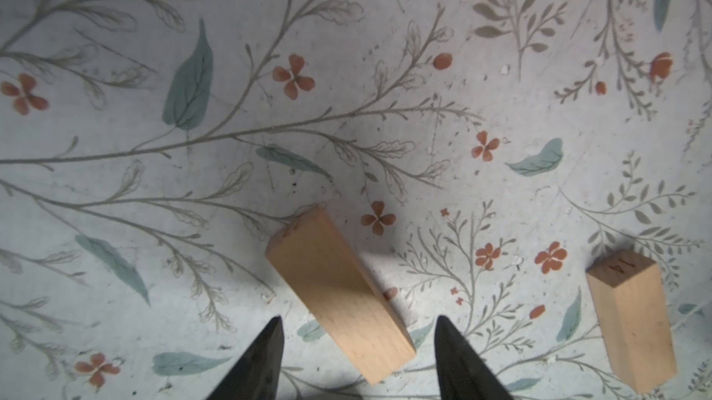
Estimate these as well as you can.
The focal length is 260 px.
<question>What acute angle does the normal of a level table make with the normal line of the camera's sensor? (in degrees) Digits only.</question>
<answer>18</answer>
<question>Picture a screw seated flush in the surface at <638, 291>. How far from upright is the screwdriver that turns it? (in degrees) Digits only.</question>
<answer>1</answer>
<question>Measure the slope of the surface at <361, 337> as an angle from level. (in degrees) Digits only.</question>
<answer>1</answer>
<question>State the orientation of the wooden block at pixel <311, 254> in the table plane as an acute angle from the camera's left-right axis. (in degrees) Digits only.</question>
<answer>57</answer>
